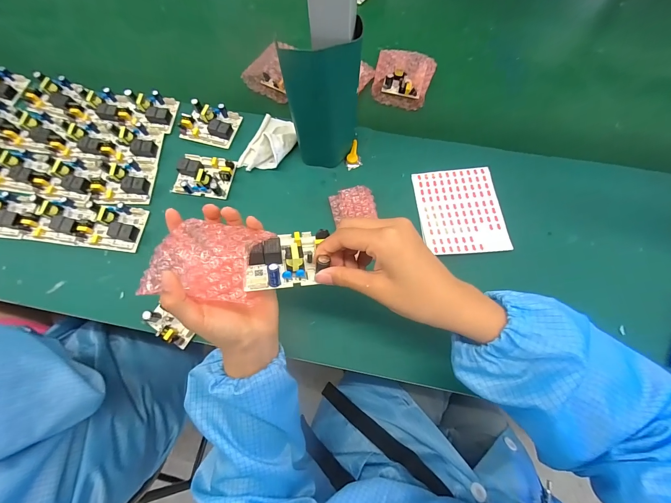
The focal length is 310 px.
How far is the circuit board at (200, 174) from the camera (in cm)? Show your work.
Edge pixels: (176, 167), (234, 175)
True size ≈ 8.3 cm
Size in pixels = √((234 - 176)² + (175 - 167)²) = 59 px
Distance = focal length × true size / size in pixels = 310 × 8.3 / 59 = 43.6 cm
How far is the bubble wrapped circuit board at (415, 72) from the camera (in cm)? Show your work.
Edge pixels: (374, 71), (429, 85)
True size ≈ 9.2 cm
Size in pixels = √((429 - 374)² + (85 - 71)²) = 57 px
Distance = focal length × true size / size in pixels = 310 × 9.2 / 57 = 50.0 cm
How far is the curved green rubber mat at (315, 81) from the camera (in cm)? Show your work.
Edge pixels: (358, 15), (308, 165)
True size ≈ 19.6 cm
Size in pixels = √((358 - 308)² + (165 - 15)²) = 158 px
Distance = focal length × true size / size in pixels = 310 × 19.6 / 158 = 38.5 cm
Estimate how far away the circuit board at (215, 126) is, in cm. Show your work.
Edge pixels: (180, 115), (238, 128)
True size ≈ 9.0 cm
Size in pixels = √((238 - 180)² + (128 - 115)²) = 59 px
Distance = focal length × true size / size in pixels = 310 × 9.0 / 59 = 47.3 cm
